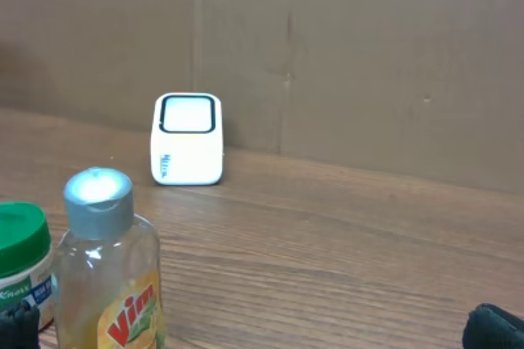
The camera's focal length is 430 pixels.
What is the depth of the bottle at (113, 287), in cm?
21.7
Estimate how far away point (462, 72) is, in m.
0.540
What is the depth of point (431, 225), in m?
0.494
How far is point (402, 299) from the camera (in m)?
0.377
